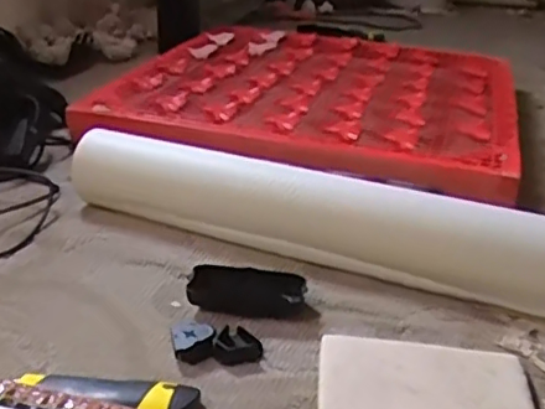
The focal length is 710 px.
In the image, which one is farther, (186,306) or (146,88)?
(146,88)

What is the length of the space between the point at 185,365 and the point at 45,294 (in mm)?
169

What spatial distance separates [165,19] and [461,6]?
0.908 metres

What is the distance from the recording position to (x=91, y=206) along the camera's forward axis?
80.6 cm

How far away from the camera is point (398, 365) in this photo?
58.5 centimetres

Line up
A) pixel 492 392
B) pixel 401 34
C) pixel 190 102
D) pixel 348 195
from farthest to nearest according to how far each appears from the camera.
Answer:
pixel 401 34, pixel 190 102, pixel 348 195, pixel 492 392

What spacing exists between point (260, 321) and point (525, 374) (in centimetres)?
23.3

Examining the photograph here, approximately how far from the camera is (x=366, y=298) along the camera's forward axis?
0.683m

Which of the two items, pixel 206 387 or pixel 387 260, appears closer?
pixel 206 387

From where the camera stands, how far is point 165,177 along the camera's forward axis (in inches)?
30.16

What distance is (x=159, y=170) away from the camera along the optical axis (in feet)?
2.517

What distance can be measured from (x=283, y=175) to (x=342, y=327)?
0.593 ft

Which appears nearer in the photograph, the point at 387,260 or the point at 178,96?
the point at 387,260

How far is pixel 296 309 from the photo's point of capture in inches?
25.70

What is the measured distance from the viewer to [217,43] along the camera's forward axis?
1.269 meters

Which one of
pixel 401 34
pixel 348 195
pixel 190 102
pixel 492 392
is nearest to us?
pixel 492 392

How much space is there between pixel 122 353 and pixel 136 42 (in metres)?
0.907

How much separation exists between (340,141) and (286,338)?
331 millimetres

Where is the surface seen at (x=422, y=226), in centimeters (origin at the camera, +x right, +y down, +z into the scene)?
(15.0, 2.2, 70.1)

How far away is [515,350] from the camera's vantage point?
628 millimetres

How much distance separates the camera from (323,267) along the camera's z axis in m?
0.727

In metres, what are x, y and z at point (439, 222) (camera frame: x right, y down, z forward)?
(0.166, 0.018, 0.699)

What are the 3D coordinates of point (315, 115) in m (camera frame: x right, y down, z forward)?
(0.068, -0.140, 1.116)
